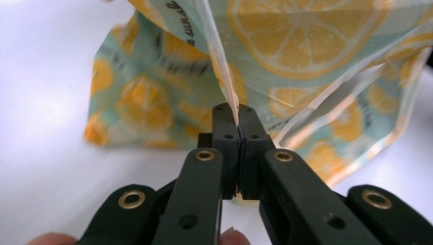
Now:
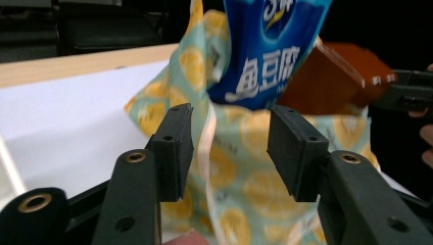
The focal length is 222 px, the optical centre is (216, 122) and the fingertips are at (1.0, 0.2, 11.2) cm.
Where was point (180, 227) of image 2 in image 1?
[155, 142]
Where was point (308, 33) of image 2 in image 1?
out of view
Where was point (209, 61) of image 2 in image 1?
out of view
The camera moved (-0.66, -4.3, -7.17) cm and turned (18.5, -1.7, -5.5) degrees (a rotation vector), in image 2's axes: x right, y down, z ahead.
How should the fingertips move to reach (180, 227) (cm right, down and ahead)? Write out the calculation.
Same point in image 1: (155, 142)
Lens distortion: small
With the camera's turn undone = (155, 142) rotated by (-18.5, 1.7, 5.5) degrees = (152, 212)
Disparity in x = 152 - 180 = -28 px
Pixels from centre = 152 - 216 = -64 px
Depth = (focal length * move right - pixels from centre * move ahead) / disparity = (222 * (-0.66) - (-64) * (-7.17)) / (-28) = (-146.52 - 458.88) / (-28) = -605.4 / (-28) = 21.6 cm
Right of the camera = (x - centre x) * depth / focal length = (180 - 216) * 21.6 / 222 = -3.5 cm
Down from the camera = (y - centre y) * depth / focal length = (227 - 122) * 21.6 / 222 = 10.2 cm
Offset = (right, down, depth) - fingertips = (-3.5, 10.2, 21.6) - (1.0, 0.2, 11.2) = (-4.5, 10.0, 10.4) cm
Between the fingers? no
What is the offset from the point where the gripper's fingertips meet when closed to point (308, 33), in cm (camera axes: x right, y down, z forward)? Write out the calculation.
Same point in image 1: out of view, so can't triangulate
Estimated depth: about 24.9 cm
Right of the camera = (x - centre x) * depth / focal length = (308 - 216) * 24.9 / 222 = 10.3 cm
Down from the camera = (y - centre y) * depth / focal length = (33 - 122) * 24.9 / 222 = -10.0 cm
Offset = (right, down, depth) - fingertips = (10.3, -10.0, 24.9) - (1.0, 0.2, 11.2) = (9.3, -10.2, 13.7) cm
Between the fingers? no
